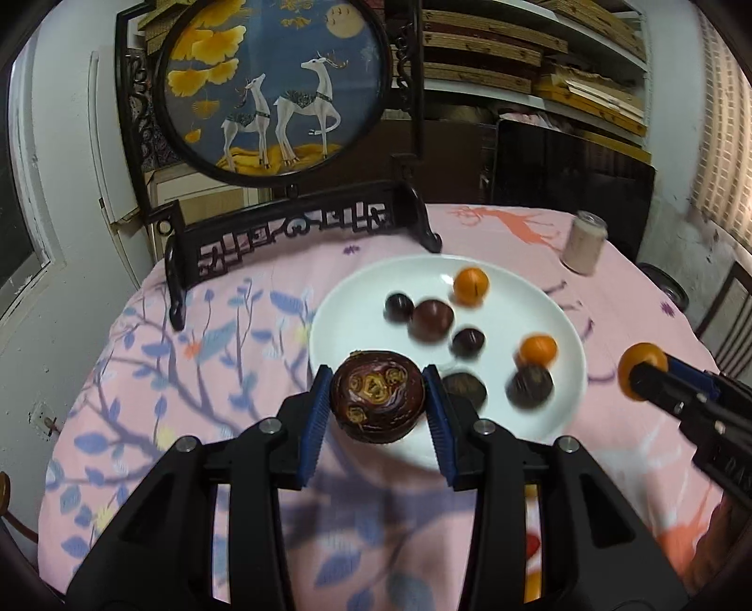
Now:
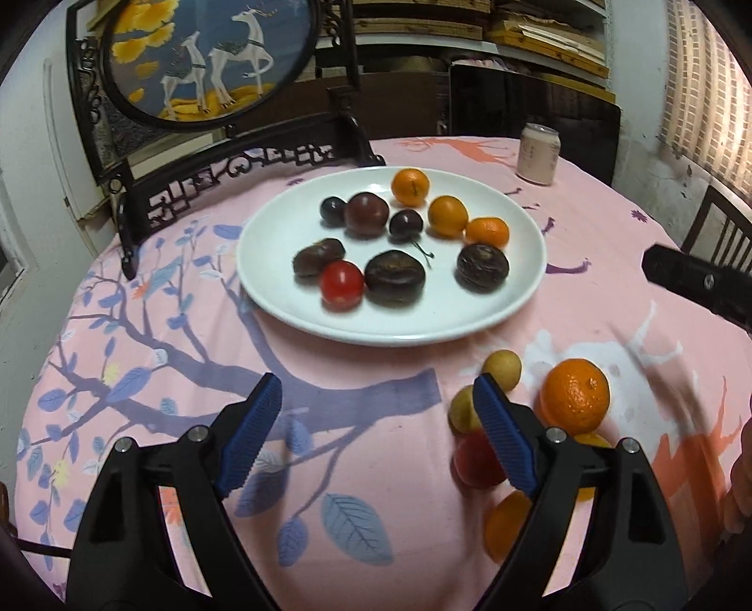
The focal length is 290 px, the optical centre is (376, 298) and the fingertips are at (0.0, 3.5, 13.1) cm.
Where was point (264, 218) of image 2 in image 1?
[332, 306]
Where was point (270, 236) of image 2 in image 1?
[337, 328]
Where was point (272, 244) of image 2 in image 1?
[339, 335]
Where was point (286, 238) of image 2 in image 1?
[351, 328]
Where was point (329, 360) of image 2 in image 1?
[395, 467]
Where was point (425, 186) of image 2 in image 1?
[485, 287]
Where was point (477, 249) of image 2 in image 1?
[531, 373]
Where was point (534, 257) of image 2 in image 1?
[576, 377]
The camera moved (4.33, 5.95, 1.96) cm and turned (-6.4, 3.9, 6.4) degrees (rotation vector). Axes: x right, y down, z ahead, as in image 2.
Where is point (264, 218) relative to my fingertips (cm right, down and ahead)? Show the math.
Match in image 1: (332, 306)
Lens distortion: too large to triangulate
Depth ≈ 25.0 cm
Right of the camera ≈ -10.5 cm
Down from the camera ≈ -7.4 cm
From the fingertips = (right, down, depth) − fingertips = (-10.5, -7.4, 25.0) − (0.0, 3.5, 13.1) = (-10.5, -10.9, 11.9) cm
Between the fingers? no
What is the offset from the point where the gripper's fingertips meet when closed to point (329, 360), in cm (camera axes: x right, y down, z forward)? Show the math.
Match in image 1: (395, 467)
Lens distortion: too large to triangulate
Depth ≈ 17.6 cm
Right of the camera = (x − centre x) × depth ÷ focal length = (329 − 376) × 17.6 ÷ 290 = -2.9 cm
Down from the camera = (y − centre y) × depth ÷ focal length = (360 − 298) × 17.6 ÷ 290 = 3.8 cm
From the fingertips = (right, down, depth) − fingertips = (-2.9, 3.8, 17.6) − (0.0, 3.5, 13.1) = (-2.9, 0.3, 4.5) cm
Between the fingers? no
